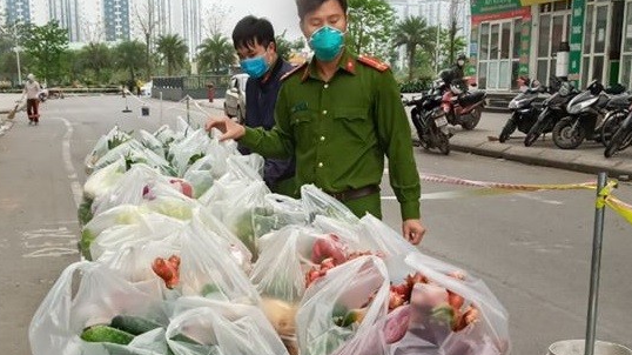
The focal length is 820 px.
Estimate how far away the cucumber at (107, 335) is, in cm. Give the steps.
Edges: (82, 332), (134, 336)
True size ~ 12.2 cm
Apparent size = sqrt((134 - 82)**2 + (336 - 332)**2) = 52 px
Depth = focal length * true size / apparent size = 820 * 12.2 / 52 = 192.4 cm
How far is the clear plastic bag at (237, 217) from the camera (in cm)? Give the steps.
Edges: (198, 199), (255, 256)
True size ~ 30.7 cm
Apparent size = sqrt((255 - 198)**2 + (256 - 199)**2) = 81 px
Depth = focal length * true size / apparent size = 820 * 30.7 / 81 = 310.8 cm
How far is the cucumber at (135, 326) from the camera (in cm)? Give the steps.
Edges: (115, 316), (156, 328)
True size ~ 10.6 cm
Apparent size = sqrt((156 - 115)**2 + (328 - 316)**2) = 43 px
Depth = focal length * true size / apparent size = 820 * 10.6 / 43 = 202.1 cm
